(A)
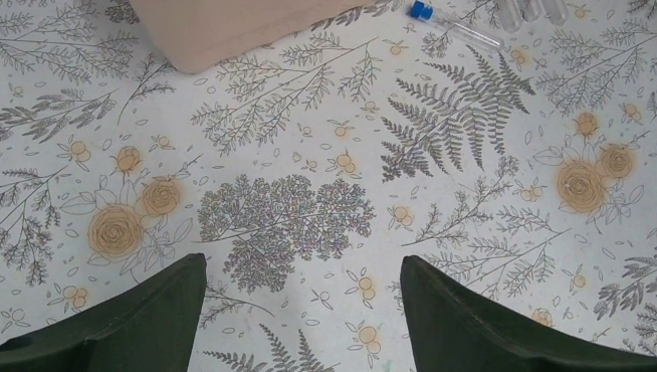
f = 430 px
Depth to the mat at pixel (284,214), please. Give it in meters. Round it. That's 0.33 m.
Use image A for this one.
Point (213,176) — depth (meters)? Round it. It's roughly 0.33 m from the lens.
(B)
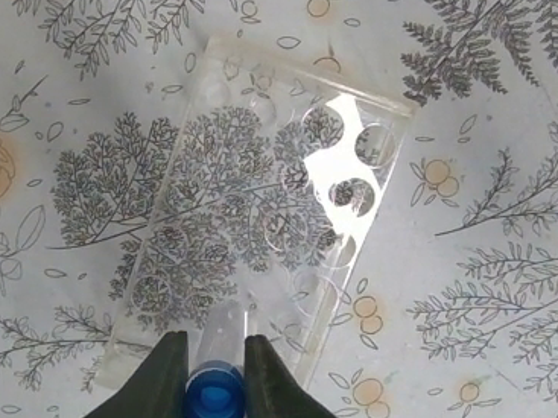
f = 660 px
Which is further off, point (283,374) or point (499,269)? point (499,269)
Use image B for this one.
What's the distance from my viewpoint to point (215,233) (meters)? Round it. About 0.26 m.
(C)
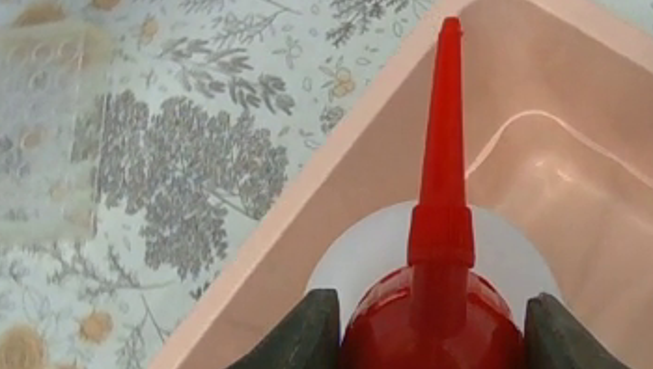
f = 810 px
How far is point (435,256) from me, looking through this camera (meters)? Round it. Point (435,256) sits about 0.12 m away.
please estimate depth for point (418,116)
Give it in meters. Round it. Estimated at 0.33 m.
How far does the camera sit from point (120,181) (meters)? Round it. It's roughly 0.52 m from the lens.
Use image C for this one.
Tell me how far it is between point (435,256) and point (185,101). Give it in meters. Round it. About 0.41 m.
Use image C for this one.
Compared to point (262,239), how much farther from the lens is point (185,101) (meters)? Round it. Just about 0.21 m.
